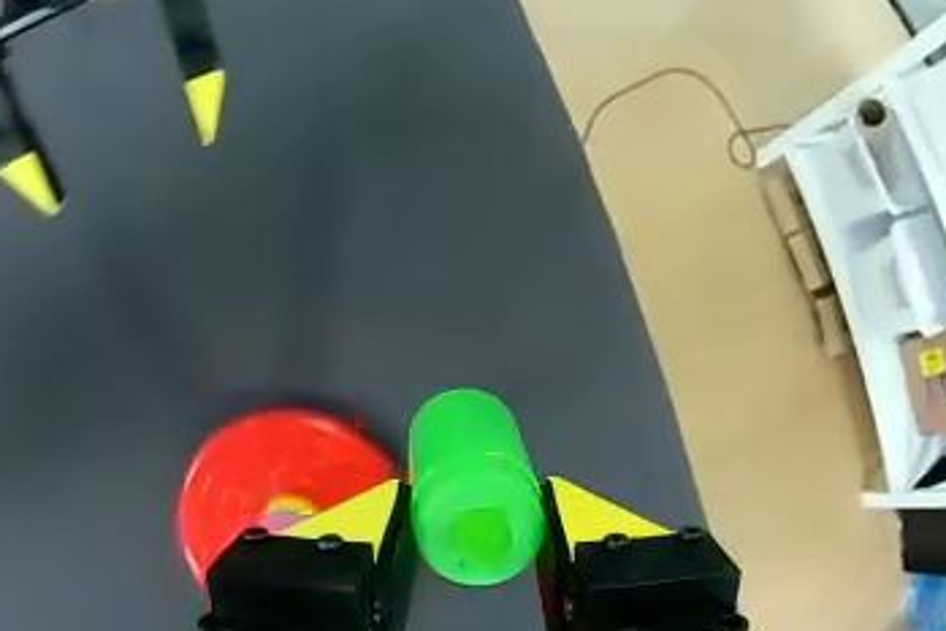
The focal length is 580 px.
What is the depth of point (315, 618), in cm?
7.1
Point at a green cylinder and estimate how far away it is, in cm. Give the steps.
Pixel: (478, 488)
Edges: (414, 496), (535, 478)
Size in the image = √((535 - 414)² + (496 - 478)²) = 122 px
Physical size ≈ 2.2 cm
Depth = focal length · physical size / size in the image = 580 · 2.2 / 122 = 10.5 cm
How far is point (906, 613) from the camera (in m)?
1.322
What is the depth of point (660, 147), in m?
1.456
